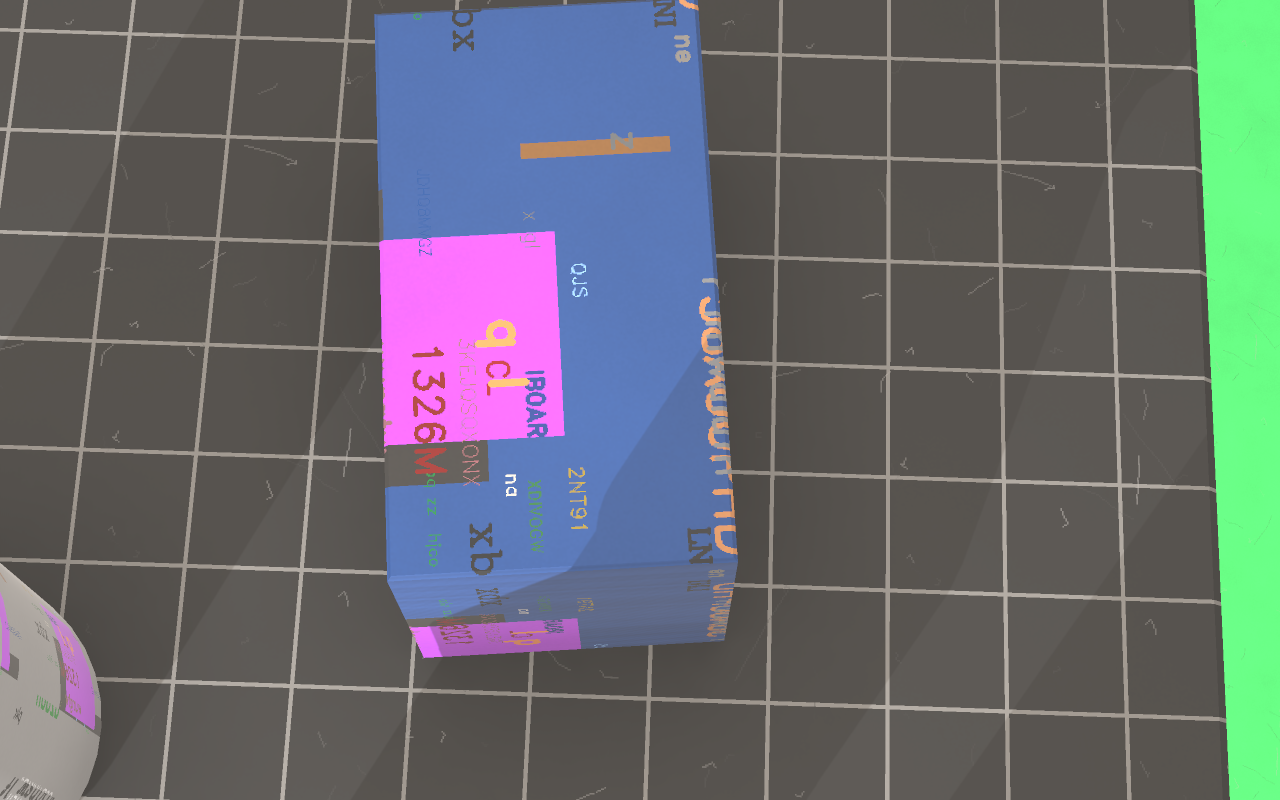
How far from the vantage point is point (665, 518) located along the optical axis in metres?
0.404

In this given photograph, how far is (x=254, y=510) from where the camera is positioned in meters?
0.479

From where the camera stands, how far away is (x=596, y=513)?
1.325 ft

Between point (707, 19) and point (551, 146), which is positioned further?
point (707, 19)

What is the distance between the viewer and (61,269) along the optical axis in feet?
1.628

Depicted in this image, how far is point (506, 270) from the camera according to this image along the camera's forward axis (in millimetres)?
418

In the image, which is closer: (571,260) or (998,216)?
(571,260)

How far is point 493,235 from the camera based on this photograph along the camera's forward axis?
0.420 metres

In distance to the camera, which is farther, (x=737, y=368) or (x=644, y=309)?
(x=737, y=368)

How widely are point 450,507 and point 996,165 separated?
169 millimetres

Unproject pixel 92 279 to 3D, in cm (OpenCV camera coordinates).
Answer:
(-12.2, -2.7, 49.5)

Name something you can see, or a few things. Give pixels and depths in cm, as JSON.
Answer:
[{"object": "box", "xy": [551, 330], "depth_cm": 41.5}]

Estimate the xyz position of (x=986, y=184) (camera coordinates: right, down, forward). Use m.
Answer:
(0.078, -0.049, 0.502)

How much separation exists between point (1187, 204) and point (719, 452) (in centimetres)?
15.3

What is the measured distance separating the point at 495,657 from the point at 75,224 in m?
0.138

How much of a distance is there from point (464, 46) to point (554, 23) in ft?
0.059

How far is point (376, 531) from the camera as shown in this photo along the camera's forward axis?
1.568 feet

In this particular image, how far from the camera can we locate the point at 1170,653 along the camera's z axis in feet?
1.541
